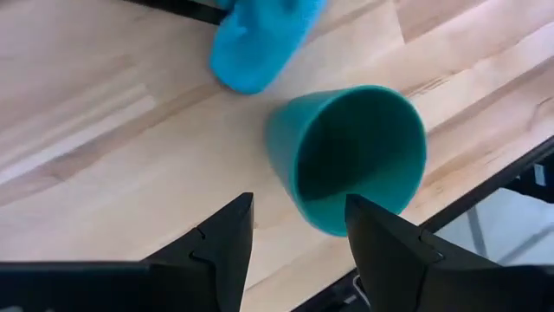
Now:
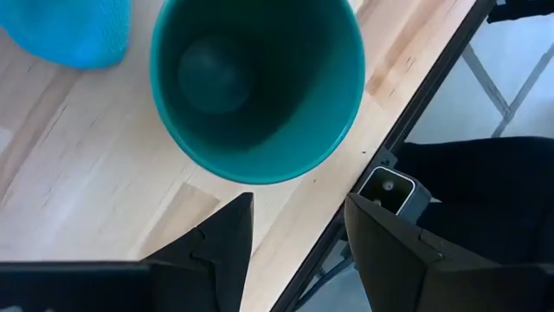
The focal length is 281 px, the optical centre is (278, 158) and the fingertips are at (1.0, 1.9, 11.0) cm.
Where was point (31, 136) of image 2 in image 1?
[167, 112]
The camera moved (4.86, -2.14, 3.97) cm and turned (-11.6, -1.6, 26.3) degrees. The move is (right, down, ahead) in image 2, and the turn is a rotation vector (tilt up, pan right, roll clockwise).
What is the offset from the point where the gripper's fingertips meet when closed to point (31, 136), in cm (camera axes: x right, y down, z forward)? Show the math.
Same point in image 1: (167, 112)
Lens distortion: small
Corrected for the turn = (167, 112) rotated by (11.6, 1.6, -26.3) degrees = (150, 109)
Shift in x = 150 - 31 = 119 px
Pixels from centre = 150 - 278 = -128 px
Depth = (focal length * move right - pixels from centre * move ahead) / shift = (281 * 4.86 - (-128) * 3.97) / 119 = (1365.66 - (-508.16)) / 119 = 1873.82 / 119 = 15.7 cm
Right of the camera: about -14.0 cm
Down from the camera: about -1.3 cm
From the fingertips = (right, down, depth) - fingertips = (-14.0, -1.3, 15.7) - (1.0, 1.9, 11.0) = (-15.0, -3.2, 4.7) cm
Between the fingers? no
